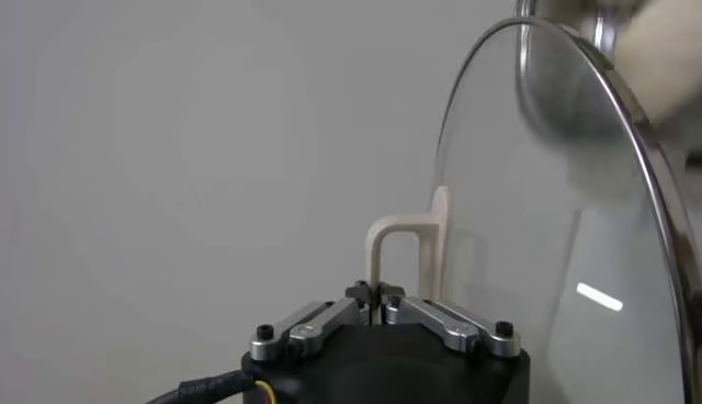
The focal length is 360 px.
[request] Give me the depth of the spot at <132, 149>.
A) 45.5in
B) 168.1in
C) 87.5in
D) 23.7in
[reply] D)
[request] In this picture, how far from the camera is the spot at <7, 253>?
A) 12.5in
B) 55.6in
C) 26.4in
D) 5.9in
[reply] C)
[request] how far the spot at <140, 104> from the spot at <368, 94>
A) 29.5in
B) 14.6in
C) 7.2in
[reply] B)
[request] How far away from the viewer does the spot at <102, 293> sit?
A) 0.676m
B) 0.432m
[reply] A)
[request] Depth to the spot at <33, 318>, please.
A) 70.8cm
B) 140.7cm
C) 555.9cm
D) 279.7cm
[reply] A)
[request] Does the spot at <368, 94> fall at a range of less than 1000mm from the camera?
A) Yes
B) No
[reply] A)
